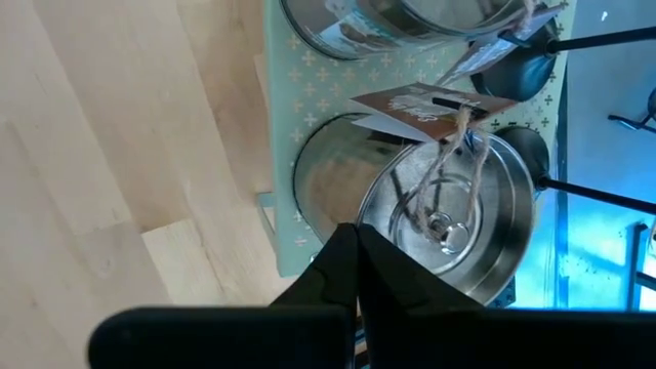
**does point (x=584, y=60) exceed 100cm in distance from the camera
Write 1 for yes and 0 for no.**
1

